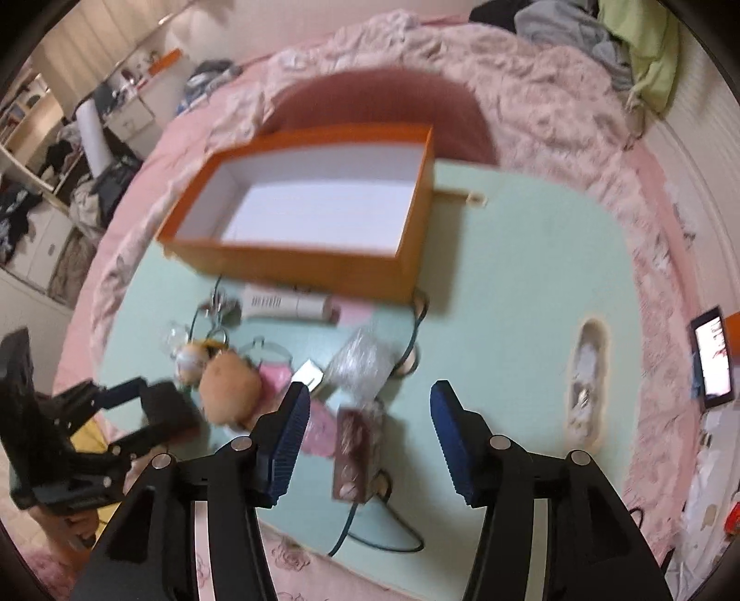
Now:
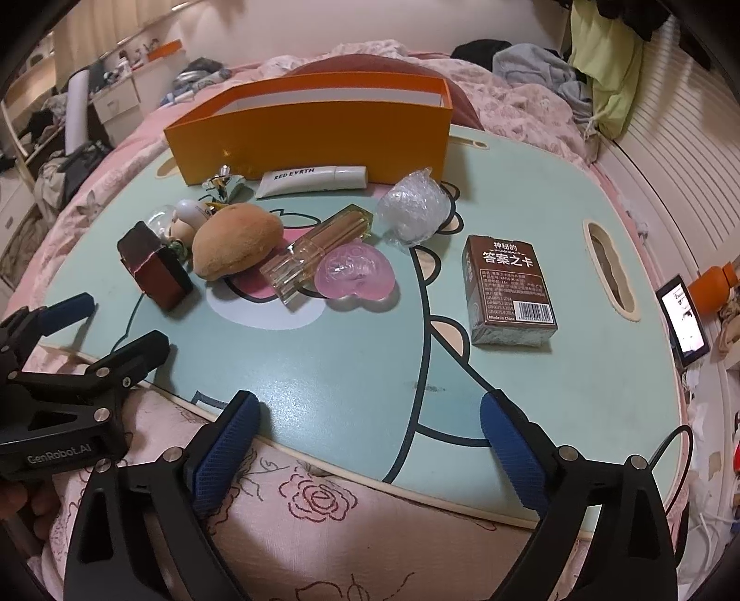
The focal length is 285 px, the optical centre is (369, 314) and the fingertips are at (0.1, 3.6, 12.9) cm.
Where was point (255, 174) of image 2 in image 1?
[243, 276]
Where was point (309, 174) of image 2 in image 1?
[278, 305]
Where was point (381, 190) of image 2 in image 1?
[345, 317]
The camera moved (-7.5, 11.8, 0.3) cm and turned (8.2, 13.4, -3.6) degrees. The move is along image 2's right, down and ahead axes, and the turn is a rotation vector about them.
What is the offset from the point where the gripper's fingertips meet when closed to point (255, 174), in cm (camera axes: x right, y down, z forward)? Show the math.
In image 1: (243, 276)
Lens distortion: too large to triangulate
Depth ≈ 20.4 cm
Right of the camera ≈ -9.5 cm
Down from the camera ≈ -11.7 cm
Offset = (right, down, depth) - fingertips = (-9.5, -11.7, 20.4) - (0.1, 3.6, 12.9) = (-9.6, -15.3, 7.5) cm
If I closed now, would that point be between the fingertips? no
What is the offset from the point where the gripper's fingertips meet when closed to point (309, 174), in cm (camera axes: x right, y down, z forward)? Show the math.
In image 1: (278, 305)
Lens distortion: too large to triangulate
Depth ≈ 18.4 cm
Right of the camera ≈ -4.3 cm
Down from the camera ≈ -10.0 cm
Offset = (right, down, depth) - fingertips = (-4.3, -10.0, 18.4) - (0.1, 3.6, 12.9) = (-4.4, -13.6, 5.5) cm
If I closed now, would that point be between the fingertips? no
